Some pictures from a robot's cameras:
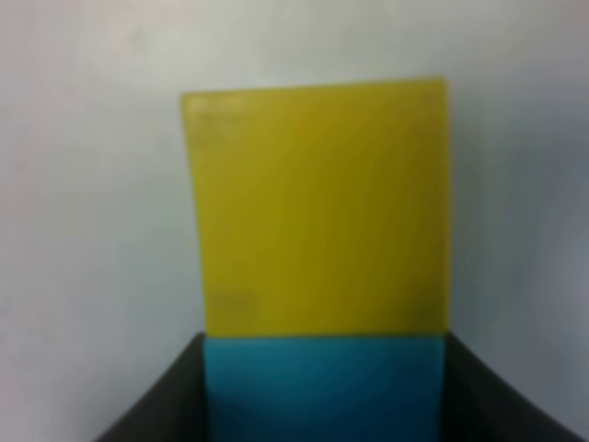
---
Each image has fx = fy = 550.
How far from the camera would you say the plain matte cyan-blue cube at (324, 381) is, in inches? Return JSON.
{"result_in": 4.1}
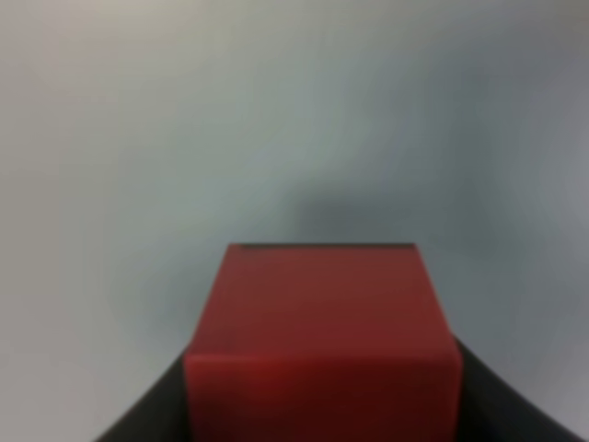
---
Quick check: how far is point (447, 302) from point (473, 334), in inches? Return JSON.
{"result_in": 0.6}
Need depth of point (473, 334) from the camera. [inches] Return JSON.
{"result_in": 7.1}
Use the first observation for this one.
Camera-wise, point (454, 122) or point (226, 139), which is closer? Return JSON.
{"result": "point (226, 139)"}
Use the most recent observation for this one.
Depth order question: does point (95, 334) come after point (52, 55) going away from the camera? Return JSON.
{"result": true}
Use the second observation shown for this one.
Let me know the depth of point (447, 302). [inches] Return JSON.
{"result_in": 6.9}
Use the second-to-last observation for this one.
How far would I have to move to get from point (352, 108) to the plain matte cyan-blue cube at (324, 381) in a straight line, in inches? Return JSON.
{"result_in": 2.0}
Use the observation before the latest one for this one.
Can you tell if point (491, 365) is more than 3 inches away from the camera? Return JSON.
{"result": true}
